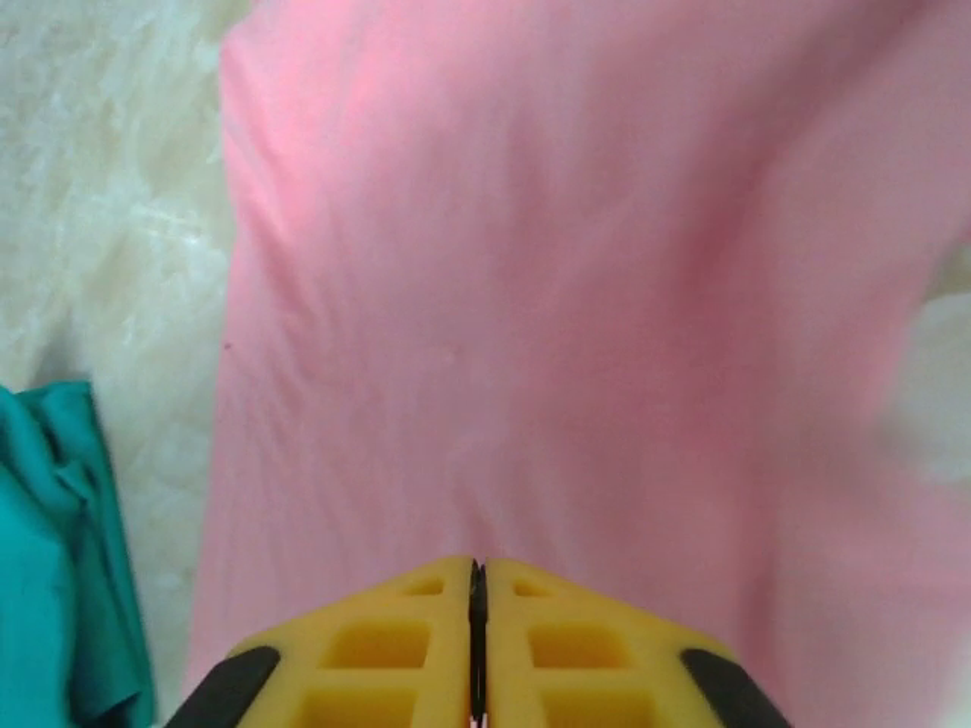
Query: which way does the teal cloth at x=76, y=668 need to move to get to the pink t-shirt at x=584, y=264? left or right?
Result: right
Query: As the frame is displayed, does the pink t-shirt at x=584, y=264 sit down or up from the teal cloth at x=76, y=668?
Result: up
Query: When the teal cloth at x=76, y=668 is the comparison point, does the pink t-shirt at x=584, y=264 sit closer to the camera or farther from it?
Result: closer
